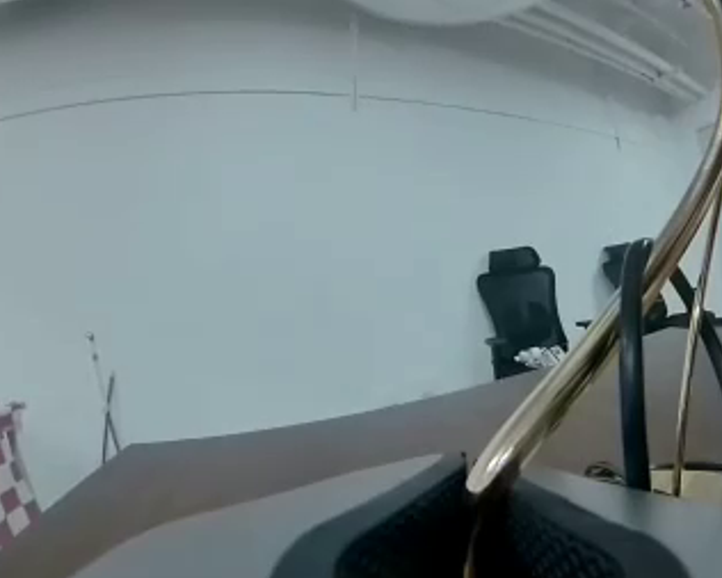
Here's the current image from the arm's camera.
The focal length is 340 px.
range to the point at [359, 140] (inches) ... 73
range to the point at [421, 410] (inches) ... 22
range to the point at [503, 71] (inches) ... 82
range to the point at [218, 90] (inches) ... 68
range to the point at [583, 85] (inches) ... 89
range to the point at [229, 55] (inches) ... 69
